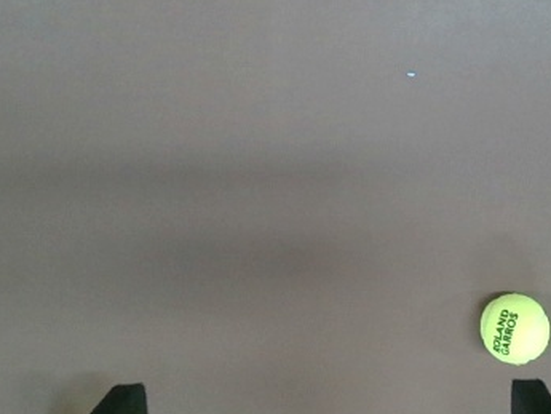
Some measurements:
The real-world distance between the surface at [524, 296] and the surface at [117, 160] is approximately 44.1 cm.
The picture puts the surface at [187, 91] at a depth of 64.1 cm.
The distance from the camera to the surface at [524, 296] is 59.9 cm.
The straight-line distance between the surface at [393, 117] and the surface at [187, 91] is 21.0 cm.
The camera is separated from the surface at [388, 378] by 67.4 cm.
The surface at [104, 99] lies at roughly 65.8 cm from the camera.
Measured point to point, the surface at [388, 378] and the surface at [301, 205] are 21.3 cm apart.
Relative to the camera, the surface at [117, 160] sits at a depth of 67.1 cm.
